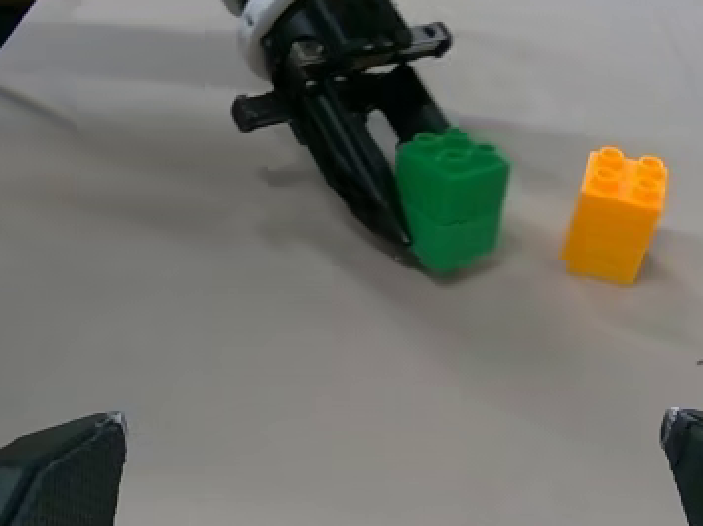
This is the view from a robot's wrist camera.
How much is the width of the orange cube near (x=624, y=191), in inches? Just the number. 1.2
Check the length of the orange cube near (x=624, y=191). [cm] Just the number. 4.8
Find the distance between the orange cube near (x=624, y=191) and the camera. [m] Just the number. 0.300
